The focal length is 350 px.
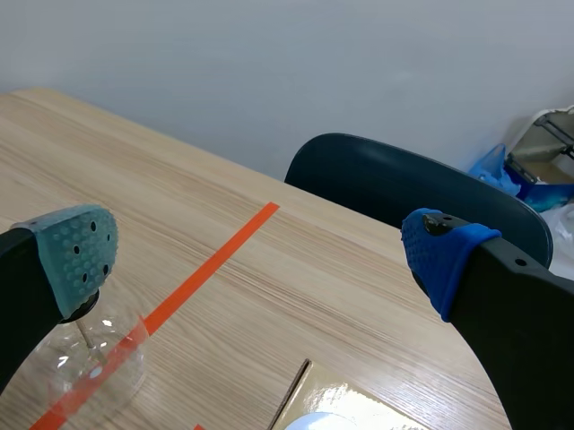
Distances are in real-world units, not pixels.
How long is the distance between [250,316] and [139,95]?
78.4 cm

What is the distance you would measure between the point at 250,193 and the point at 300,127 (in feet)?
2.396

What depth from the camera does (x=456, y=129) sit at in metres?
1.655

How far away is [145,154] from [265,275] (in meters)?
0.356

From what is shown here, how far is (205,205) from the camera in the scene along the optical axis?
545mm

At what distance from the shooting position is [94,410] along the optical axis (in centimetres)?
30.7

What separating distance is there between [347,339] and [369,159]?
332 mm

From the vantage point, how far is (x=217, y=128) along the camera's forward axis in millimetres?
1114

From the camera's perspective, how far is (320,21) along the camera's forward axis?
1059mm

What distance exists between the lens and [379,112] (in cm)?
138.0

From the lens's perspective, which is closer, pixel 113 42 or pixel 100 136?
pixel 100 136

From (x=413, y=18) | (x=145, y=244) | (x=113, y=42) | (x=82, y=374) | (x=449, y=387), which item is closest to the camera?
(x=82, y=374)

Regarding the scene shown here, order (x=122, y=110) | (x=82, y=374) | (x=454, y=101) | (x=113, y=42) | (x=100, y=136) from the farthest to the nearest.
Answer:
1. (x=454, y=101)
2. (x=122, y=110)
3. (x=113, y=42)
4. (x=100, y=136)
5. (x=82, y=374)

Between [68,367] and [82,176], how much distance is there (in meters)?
0.343

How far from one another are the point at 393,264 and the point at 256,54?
0.796 m

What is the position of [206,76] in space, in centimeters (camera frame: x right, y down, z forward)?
(-24.5, -38.9, 99.6)

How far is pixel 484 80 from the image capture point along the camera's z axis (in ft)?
5.070

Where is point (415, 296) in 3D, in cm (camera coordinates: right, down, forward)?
(16.1, 11.0, 45.6)

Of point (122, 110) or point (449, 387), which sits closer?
point (449, 387)

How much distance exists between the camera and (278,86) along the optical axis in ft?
3.676

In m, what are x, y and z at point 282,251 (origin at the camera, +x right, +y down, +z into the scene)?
(-0.015, 0.054, 0.491)

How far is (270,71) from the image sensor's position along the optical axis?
107.7 cm

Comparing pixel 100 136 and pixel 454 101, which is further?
pixel 454 101
